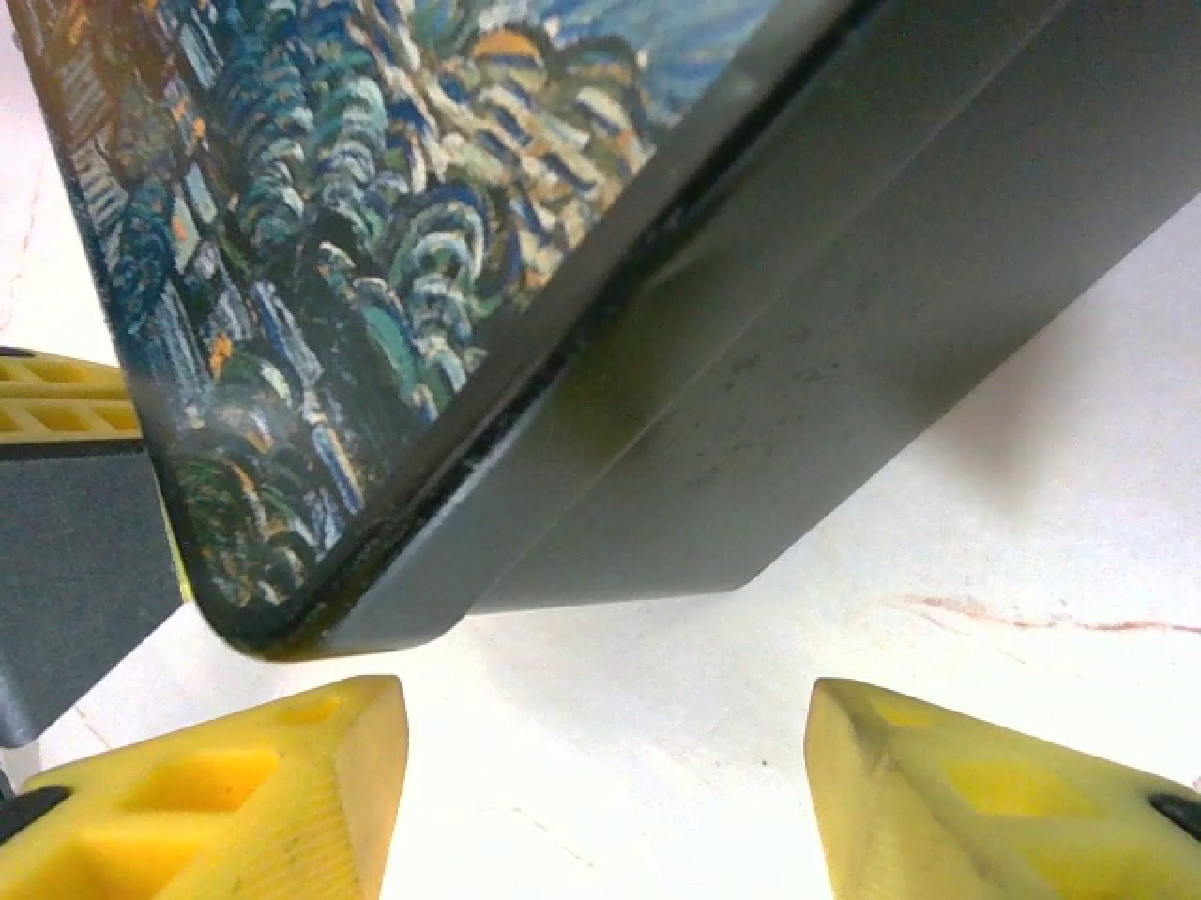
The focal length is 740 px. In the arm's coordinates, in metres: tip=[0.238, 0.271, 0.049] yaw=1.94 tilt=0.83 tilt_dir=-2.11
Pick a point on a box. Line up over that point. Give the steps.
Box: pixel (376, 246)
Spot straight below the gripper: (728, 678)
Offset right in the picture ≈ 0.012 m, after correcting for the viewing angle (in raw pixels, the point is left of the landing spot)
Offset up in the picture ≈ 0.042 m
Picture right, in the arm's axes = (cos(yaw), sin(yaw)) = (cos(1.94), sin(1.94)) = (-0.361, 0.933)
Picture up, in the arm's axes = (-sin(yaw), cos(yaw)) = (-0.933, -0.361)
Move = offset right × picture right + offset up × picture up = 0.012 × (-0.361, 0.933) + 0.042 × (-0.933, -0.361) = (-0.044, -0.004) m
Goal = tip + move = (0.238, 0.271) + (-0.044, -0.004) = (0.194, 0.267) m
Length of the move = √((-0.044)² + (-0.004)²) = 0.044 m
Lined up before moving (within 0.02 m)? 0.044 ≥ 0.02, so no
